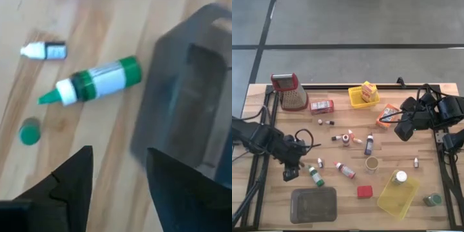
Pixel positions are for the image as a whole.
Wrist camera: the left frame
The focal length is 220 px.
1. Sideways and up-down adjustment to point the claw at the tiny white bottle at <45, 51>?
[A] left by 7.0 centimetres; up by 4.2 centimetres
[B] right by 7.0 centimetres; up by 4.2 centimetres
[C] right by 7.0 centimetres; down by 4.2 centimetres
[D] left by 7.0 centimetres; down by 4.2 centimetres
[A]
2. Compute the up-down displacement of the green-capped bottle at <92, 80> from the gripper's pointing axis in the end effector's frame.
Up by 1.2 centimetres.
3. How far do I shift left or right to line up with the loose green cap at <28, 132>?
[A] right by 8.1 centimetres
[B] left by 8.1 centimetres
[B]
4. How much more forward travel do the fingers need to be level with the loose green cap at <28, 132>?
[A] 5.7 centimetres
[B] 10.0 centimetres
[B]
